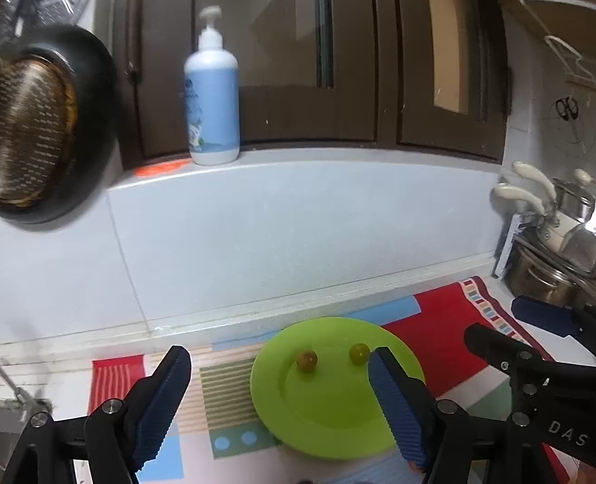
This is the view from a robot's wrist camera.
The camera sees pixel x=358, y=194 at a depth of 35.8 cm.
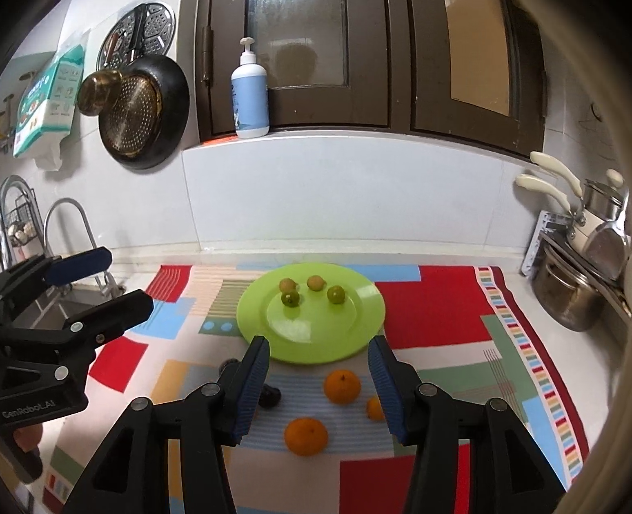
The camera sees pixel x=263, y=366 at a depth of 10.1 cm.
